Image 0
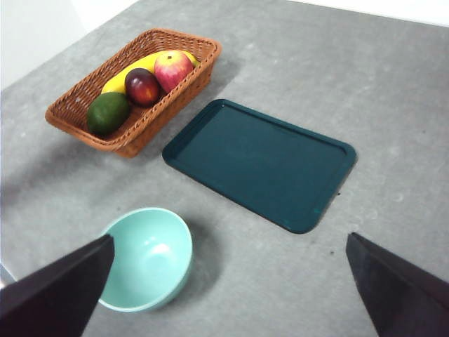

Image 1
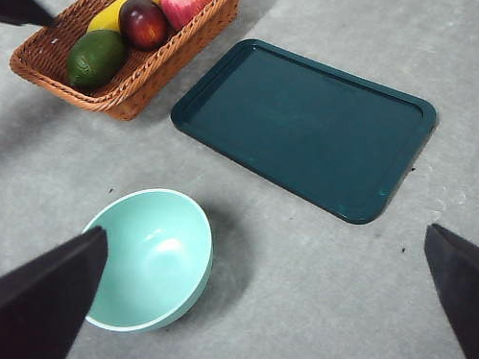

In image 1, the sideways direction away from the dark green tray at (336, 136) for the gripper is left.
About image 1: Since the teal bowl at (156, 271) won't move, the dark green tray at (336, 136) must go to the left in the image to meet it.
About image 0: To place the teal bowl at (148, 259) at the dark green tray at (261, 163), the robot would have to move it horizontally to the right in the image.
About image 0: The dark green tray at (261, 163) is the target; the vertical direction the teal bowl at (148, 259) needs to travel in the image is up.
